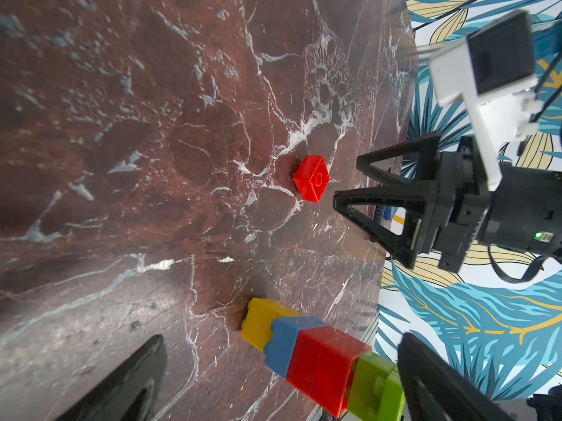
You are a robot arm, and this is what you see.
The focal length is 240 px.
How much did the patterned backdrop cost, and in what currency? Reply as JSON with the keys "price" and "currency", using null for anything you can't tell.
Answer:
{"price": null, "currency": null}
farther from camera: the red block near (310,357) or the marble table near (128,146)?
Answer:
The red block
How far do you reckon the marble table near (128,146) is from the loose red brick near (312,177)?
Answer:
Approx. 153 millimetres
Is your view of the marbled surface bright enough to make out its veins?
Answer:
Yes, the light is good enough to see the pale veins clearly.
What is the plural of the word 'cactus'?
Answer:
Cacti or cactuses.
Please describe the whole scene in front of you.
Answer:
I see a dark reddish-brown marbled surface with pale veins, with a small red piece lying on it and a row of yellow, blue, red and green toy bricks near the bottom. Another black robot gripper with a white-and-black device mounted on it reaches in from the right. Behind it is a white backdrop with a blue and yellow leafy pattern.
